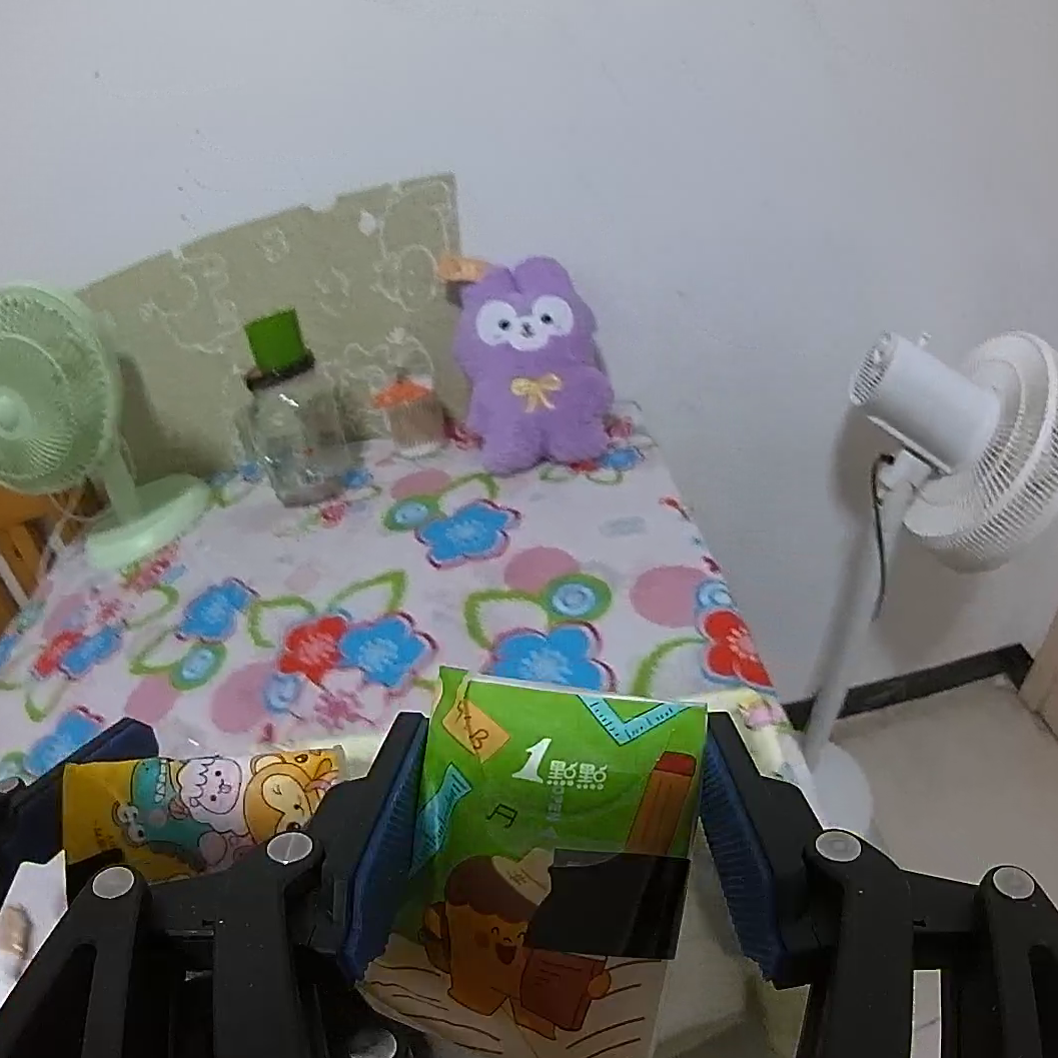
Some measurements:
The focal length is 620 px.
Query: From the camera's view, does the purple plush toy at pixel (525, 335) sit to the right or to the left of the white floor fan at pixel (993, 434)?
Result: left
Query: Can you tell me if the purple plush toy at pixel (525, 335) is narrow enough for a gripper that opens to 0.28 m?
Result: yes
